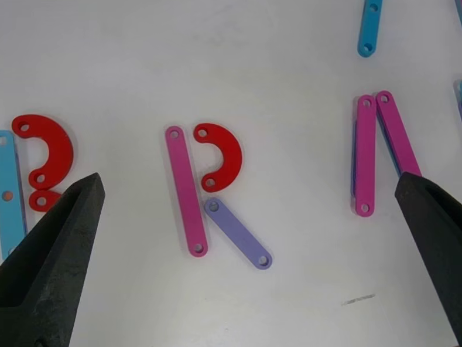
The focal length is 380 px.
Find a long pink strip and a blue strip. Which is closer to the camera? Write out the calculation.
Long pink strip: pixel (367, 105), depth ≈ 40.2 cm
Blue strip: pixel (8, 196), depth ≈ 33.6 cm
Compare the depths: 33.6 < 40.2
Closer to the camera: blue strip
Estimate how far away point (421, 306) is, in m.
0.388
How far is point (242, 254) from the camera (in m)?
0.368
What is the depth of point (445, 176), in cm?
41.6
